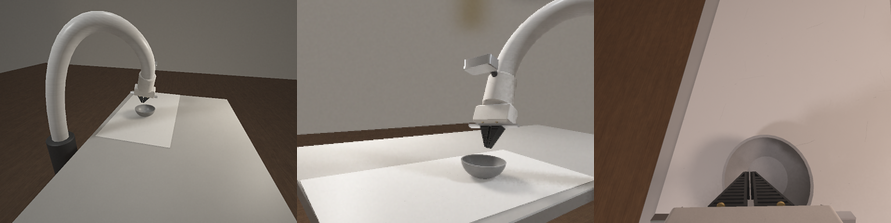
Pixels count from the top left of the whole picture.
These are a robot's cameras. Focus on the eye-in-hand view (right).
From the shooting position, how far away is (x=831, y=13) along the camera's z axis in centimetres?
25.4

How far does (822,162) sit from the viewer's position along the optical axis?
19.3 centimetres

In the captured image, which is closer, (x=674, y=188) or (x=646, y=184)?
(x=674, y=188)

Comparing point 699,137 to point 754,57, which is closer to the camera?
point 699,137

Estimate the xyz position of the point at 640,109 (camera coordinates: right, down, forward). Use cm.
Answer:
(-76.0, -1.9, 120.4)

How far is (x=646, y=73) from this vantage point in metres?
1.298

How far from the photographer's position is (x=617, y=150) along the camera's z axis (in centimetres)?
113.2

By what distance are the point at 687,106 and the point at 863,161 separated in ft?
0.797

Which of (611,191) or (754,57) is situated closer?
(754,57)

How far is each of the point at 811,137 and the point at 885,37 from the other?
6.98 inches

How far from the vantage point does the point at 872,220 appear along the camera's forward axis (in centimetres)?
16.8

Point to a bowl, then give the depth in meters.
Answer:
(772, 167), 0.198 meters

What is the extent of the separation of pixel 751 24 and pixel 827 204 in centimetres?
28.2

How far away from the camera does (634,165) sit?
3.523ft

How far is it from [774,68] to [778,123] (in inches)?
3.39

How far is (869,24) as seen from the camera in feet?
0.775

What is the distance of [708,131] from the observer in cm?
23.2

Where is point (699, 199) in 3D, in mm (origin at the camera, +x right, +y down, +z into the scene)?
(-54, 112, 206)
